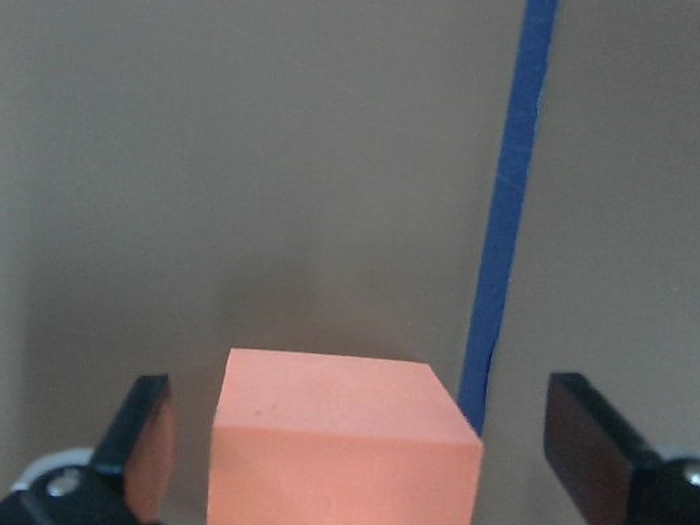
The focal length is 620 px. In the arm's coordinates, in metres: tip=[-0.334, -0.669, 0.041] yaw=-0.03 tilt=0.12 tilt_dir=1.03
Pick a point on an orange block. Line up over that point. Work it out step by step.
Orange block: pixel (347, 456)
Spot straight below the gripper: (357, 391)
Error right in the picture: about -0.005 m
Error up in the picture: about -0.008 m
Picture right, in the arm's axes = (cos(yaw), sin(yaw)) = (cos(-0.03), sin(-0.03)) = (1.000, -0.030)
Picture up, in the arm's axes = (-sin(yaw), cos(yaw)) = (0.030, 1.000)
Move = error right * picture right + error up * picture up = -0.005 * (1.000, -0.030) + (-0.008) * (0.030, 1.000) = (-0.005, -0.008) m
Goal = tip + move = (-0.334, -0.669) + (-0.005, -0.008) = (-0.339, -0.677) m
Distance to move = sqrt((-0.005)^2 + (-0.008)^2) = 0.009 m
Lined up before moving (within 0.02 m)? 0.009 < 0.02, so yes
